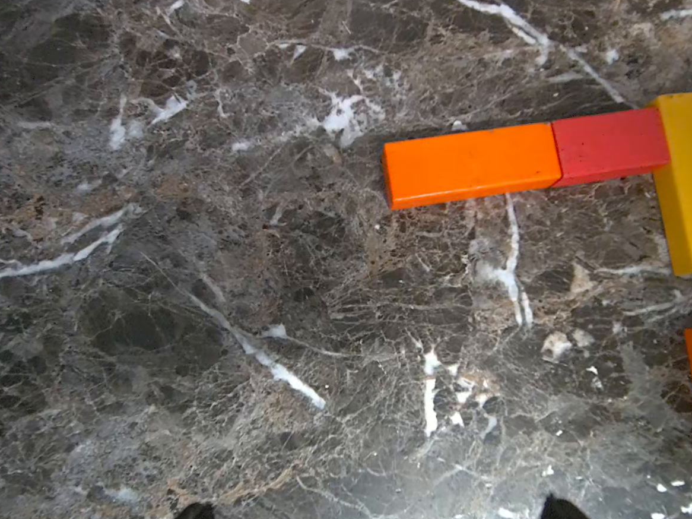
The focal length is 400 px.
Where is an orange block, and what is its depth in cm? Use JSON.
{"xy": [471, 164], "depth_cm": 20.3}
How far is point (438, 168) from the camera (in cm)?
20.1
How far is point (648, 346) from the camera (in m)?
0.212
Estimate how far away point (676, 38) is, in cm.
23.6
